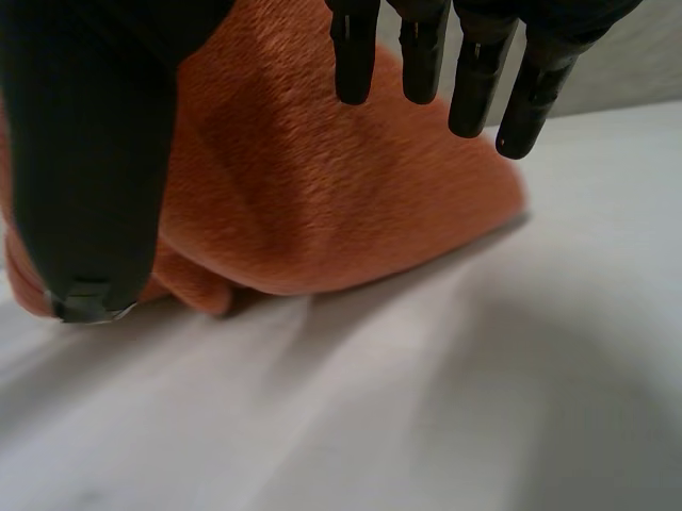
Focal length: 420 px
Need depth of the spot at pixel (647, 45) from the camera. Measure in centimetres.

52 centimetres.

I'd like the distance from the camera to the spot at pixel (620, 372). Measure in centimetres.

17 centimetres.

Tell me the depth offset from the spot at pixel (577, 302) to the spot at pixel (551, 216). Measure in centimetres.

10 centimetres.

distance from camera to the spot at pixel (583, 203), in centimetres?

32 centimetres.

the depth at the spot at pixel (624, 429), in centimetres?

14 centimetres.

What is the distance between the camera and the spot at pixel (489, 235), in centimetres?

29 centimetres.

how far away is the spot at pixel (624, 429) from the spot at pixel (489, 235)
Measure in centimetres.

17 centimetres.

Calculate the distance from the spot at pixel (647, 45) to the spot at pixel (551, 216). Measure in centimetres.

39 centimetres.

